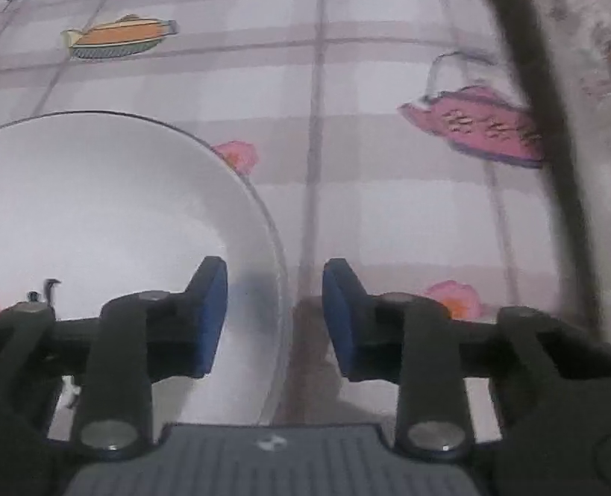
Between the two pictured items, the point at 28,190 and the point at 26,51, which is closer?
the point at 28,190

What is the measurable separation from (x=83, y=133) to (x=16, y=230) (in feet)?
0.162

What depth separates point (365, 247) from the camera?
199mm

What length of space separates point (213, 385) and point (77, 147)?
0.113 metres

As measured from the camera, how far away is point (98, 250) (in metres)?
0.202

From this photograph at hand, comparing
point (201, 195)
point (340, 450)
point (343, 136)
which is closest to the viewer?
point (340, 450)

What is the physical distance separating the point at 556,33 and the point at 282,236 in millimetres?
165

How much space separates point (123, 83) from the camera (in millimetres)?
271

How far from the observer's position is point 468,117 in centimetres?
23.7

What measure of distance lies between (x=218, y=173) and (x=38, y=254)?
8.4cm

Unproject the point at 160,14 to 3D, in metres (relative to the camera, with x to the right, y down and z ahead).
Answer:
(-0.089, -0.141, 0.311)

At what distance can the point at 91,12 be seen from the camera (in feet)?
1.062

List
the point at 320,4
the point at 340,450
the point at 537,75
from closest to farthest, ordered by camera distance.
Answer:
1. the point at 340,450
2. the point at 537,75
3. the point at 320,4

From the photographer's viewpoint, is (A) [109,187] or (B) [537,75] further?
(B) [537,75]

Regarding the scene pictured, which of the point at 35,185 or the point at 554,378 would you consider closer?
the point at 554,378

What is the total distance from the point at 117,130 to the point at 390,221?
0.110 m

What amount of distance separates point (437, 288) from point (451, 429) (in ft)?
0.421

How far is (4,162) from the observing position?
0.672 ft

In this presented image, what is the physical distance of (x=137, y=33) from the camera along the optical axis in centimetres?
30.1

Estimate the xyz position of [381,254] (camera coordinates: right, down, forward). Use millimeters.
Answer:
(27, 3, 197)

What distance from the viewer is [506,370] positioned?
0.274 feet

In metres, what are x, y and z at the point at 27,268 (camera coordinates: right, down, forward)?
(-0.107, 0.012, 0.199)

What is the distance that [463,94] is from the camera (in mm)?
246
